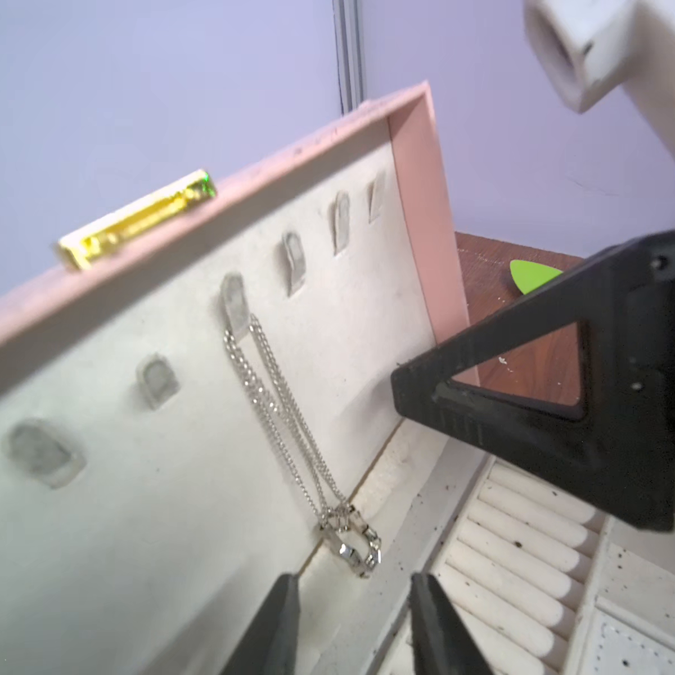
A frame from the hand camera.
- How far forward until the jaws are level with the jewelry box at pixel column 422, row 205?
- 0.115 m
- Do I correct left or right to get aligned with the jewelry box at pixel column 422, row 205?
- right
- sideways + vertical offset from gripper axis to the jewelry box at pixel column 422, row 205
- right: 0.032 m, up: 0.071 m
